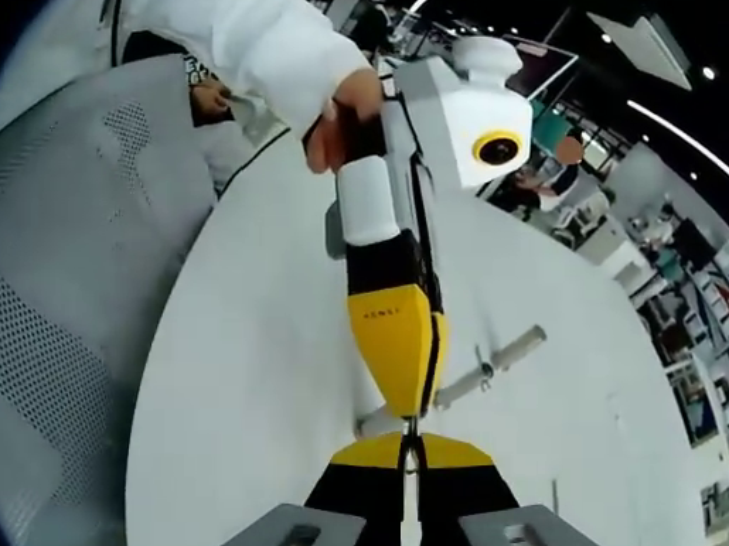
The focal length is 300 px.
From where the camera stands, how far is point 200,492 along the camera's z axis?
122 millimetres

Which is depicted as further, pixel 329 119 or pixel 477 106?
pixel 329 119

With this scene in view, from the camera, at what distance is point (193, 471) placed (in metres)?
0.130

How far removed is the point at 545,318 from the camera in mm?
395

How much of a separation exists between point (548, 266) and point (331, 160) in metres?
0.551

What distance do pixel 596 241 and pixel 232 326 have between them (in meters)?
3.672

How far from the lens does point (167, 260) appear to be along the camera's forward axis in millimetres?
228

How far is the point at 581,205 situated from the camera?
8.686 feet

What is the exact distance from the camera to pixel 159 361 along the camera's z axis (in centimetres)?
16.7

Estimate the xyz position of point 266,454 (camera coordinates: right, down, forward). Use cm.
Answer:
(-6.5, 11.1, 15.7)

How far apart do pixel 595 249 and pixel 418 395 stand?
11.880 feet

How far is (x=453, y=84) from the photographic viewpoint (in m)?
0.118

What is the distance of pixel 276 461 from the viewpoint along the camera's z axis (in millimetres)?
156

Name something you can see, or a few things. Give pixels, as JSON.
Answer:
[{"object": "thin cotter pin", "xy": [409, 433]}]

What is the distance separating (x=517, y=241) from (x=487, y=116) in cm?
48.2

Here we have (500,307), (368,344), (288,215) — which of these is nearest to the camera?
(368,344)

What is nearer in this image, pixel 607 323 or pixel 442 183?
pixel 442 183

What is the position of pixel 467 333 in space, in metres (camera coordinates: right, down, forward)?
(0.110, 0.064, 0.304)
